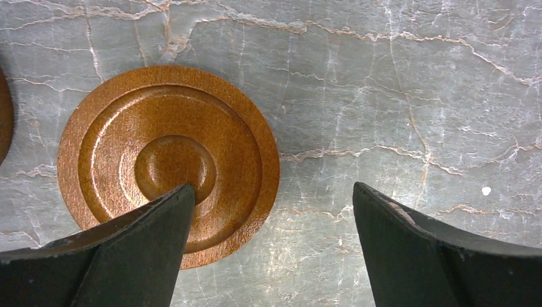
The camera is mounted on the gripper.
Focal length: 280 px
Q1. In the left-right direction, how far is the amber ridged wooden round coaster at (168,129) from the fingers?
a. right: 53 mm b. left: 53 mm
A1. b. left: 53 mm

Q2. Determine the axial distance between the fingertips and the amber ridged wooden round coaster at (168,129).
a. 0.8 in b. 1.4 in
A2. a. 0.8 in

